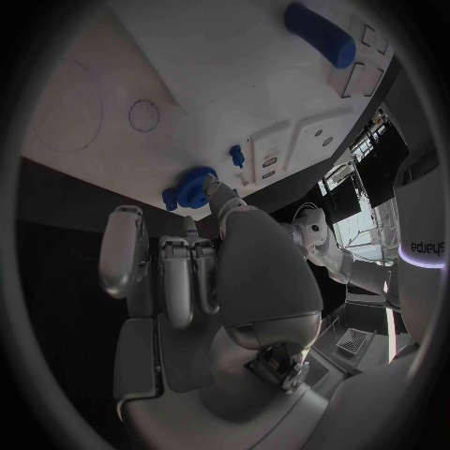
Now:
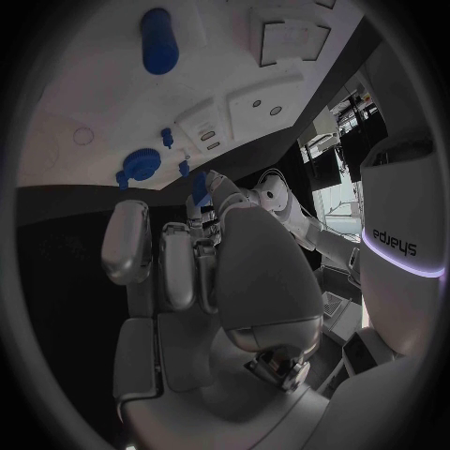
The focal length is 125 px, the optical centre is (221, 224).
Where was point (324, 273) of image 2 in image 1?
[347, 309]
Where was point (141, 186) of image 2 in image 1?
[182, 213]
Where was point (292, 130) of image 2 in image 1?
[328, 162]
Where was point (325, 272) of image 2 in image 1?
[348, 307]
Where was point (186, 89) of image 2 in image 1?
[274, 104]
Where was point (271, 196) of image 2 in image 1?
[316, 229]
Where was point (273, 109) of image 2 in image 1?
[326, 139]
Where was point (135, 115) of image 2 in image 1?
[217, 115]
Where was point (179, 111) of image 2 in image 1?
[258, 127]
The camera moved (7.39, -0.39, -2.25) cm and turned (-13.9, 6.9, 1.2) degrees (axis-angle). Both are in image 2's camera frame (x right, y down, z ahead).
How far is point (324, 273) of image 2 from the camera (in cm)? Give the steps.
Same point in image 1: (347, 309)
Lens distortion: too large to triangulate
Depth ≈ 258.3 cm
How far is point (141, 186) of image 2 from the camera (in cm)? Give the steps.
Same point in image 1: (182, 213)
Lens distortion: too large to triangulate
Depth ≈ 24.5 cm
